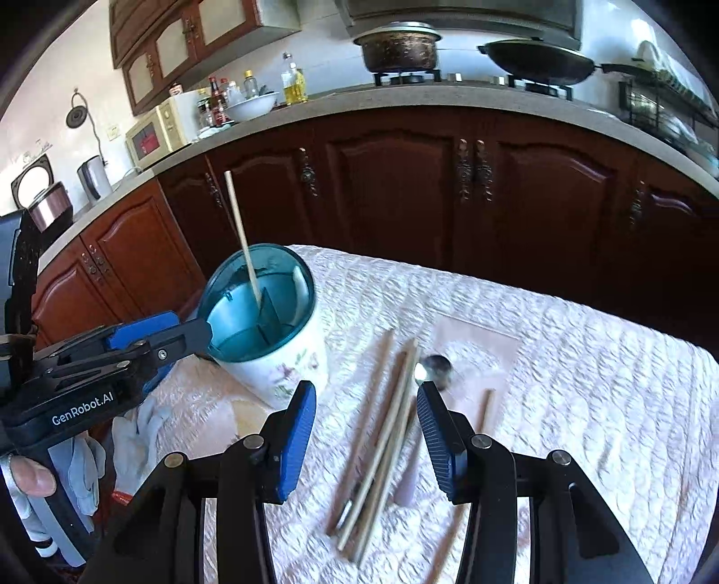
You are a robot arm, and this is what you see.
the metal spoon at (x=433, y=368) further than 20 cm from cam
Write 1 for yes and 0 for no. 1
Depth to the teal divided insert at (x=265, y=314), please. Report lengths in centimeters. 27.8 cm
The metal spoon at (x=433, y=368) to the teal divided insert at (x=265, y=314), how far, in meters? 0.183 m
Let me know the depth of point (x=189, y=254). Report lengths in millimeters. 1095 mm
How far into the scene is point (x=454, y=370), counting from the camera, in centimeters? 28.3 cm
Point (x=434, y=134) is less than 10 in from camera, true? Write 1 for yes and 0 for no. 0
